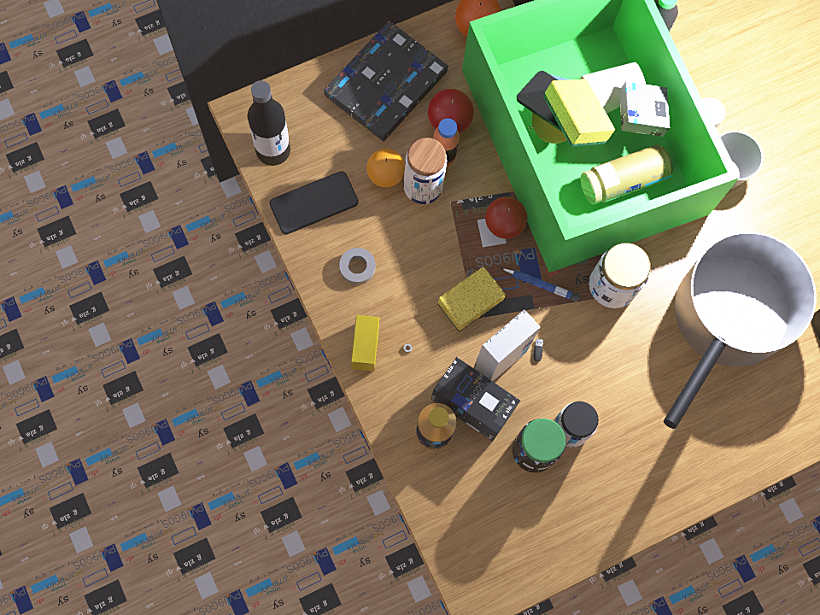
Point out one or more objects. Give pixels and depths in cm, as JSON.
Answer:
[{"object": "pot", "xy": [740, 306], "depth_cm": 194.8}, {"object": "block", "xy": [365, 342], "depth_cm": 186.0}]

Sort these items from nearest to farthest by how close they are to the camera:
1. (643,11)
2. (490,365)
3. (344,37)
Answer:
(490,365) → (643,11) → (344,37)

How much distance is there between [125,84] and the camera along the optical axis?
277.8cm

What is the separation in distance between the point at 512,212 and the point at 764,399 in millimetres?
518

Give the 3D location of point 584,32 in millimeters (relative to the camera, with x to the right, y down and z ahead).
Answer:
(310, -489, 2059)

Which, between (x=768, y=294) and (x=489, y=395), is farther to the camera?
(x=768, y=294)

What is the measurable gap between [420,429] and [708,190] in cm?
59.1

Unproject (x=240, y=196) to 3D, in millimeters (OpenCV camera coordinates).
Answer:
(-396, -258, 2710)

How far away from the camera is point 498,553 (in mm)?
1830

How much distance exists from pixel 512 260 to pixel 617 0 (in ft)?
1.588

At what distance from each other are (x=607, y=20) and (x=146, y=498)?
1384 millimetres

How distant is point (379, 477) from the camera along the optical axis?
254.6 cm

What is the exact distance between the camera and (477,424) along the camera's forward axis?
183.1 cm

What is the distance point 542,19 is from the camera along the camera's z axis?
1.948m

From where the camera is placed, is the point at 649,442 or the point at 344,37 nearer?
the point at 649,442

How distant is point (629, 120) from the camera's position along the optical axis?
1882 mm

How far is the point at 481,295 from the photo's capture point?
6.258ft

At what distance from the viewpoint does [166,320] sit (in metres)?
2.625
